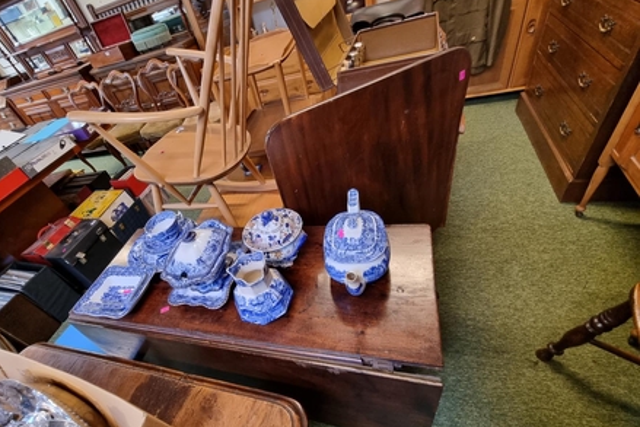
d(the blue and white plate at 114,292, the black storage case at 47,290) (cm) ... 66.7
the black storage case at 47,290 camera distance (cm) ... 128.0
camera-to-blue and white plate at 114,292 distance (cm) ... 79.0
